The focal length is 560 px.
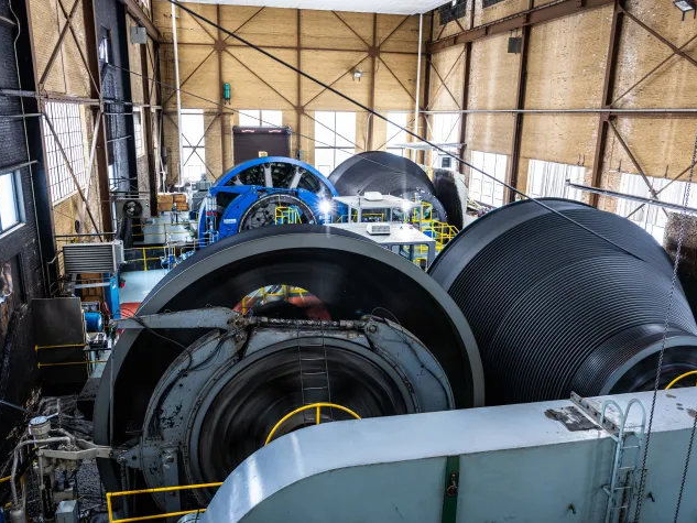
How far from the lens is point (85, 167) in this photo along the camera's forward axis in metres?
11.4

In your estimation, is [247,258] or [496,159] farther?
[496,159]

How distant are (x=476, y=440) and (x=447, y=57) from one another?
2180 centimetres

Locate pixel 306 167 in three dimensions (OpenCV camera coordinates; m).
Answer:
(-1.13, -2.52, 15.10)

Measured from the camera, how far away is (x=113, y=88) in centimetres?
1518

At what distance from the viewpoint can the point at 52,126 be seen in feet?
28.3

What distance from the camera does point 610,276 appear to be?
5474 mm

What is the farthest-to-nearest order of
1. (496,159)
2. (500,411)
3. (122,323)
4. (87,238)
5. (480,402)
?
(496,159) > (87,238) > (480,402) > (122,323) > (500,411)

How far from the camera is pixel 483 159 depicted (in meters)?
19.4

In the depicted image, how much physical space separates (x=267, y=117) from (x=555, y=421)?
21.5m

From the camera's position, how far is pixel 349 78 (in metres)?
23.0

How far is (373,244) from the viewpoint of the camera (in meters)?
4.72

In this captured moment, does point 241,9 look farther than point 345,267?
Yes

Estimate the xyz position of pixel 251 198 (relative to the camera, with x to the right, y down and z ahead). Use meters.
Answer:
(-2.29, -1.48, 13.27)

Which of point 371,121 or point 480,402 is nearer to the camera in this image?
point 480,402

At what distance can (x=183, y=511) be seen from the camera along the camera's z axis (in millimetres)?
4197

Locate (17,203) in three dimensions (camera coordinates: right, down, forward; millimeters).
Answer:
(-4676, -823, 7906)

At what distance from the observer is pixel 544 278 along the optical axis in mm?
5654

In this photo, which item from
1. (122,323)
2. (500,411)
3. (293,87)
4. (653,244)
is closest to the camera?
(500,411)

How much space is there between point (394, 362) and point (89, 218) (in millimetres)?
9186

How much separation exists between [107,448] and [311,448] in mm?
2463

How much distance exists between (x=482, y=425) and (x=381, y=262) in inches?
94.9

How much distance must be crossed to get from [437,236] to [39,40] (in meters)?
9.76
